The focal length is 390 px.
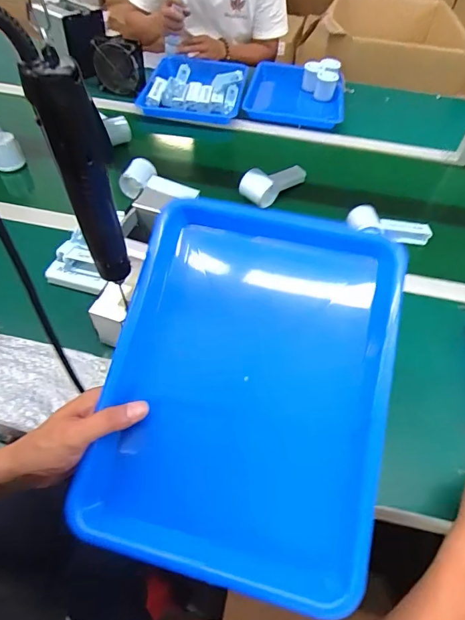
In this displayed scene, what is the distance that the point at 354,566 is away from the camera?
31.5 cm

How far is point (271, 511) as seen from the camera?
0.36m

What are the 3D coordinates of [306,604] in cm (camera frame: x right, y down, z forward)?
(5.7, 22.9, 30.5)

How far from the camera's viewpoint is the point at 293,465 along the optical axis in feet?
1.21

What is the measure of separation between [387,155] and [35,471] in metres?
0.99

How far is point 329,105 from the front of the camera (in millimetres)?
1125

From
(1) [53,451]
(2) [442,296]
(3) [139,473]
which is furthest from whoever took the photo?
(2) [442,296]

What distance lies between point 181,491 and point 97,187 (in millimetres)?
283

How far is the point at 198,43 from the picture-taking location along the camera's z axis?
1163 mm

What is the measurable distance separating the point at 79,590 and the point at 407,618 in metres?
0.39

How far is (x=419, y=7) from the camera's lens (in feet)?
4.41

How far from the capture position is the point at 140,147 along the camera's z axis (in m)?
0.98

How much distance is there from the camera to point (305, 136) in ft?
3.26

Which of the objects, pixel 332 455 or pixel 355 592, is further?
pixel 332 455

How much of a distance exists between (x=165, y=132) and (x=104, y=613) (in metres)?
0.95

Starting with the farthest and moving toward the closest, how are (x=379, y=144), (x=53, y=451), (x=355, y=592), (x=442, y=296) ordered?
(x=379, y=144), (x=442, y=296), (x=53, y=451), (x=355, y=592)

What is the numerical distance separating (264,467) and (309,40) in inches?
60.71

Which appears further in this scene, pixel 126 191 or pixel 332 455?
pixel 126 191

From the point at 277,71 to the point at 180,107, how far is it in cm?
35.8

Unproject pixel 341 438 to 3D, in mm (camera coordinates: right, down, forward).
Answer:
(101, 120, 364)

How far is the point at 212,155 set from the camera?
1.04m

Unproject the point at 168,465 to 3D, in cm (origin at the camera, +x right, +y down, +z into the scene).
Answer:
(-6.1, 15.0, 37.9)

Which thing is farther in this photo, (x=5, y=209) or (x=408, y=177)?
(x=408, y=177)
